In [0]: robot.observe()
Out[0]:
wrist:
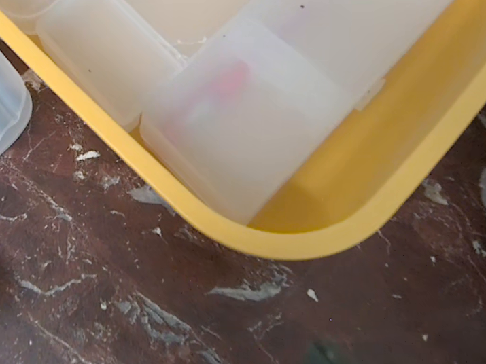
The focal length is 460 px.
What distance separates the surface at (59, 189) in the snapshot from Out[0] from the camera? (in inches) 8.9
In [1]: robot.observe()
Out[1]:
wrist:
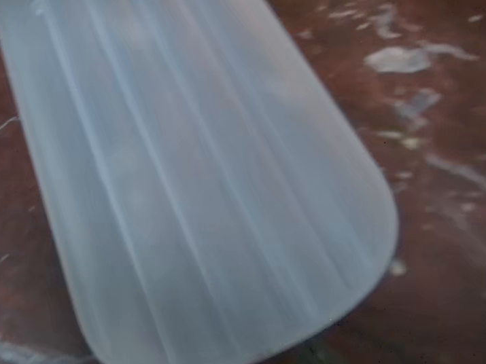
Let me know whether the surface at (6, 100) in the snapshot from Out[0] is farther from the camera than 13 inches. No.
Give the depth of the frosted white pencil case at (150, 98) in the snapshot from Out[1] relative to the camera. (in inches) 5.3
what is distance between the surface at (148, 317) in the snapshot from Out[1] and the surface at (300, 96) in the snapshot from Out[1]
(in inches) 2.7
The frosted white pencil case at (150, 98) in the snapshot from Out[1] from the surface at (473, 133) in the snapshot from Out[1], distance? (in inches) 3.1
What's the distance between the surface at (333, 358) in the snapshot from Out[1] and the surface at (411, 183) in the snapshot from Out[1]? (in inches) 1.8
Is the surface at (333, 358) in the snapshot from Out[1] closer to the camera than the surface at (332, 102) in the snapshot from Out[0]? Yes.
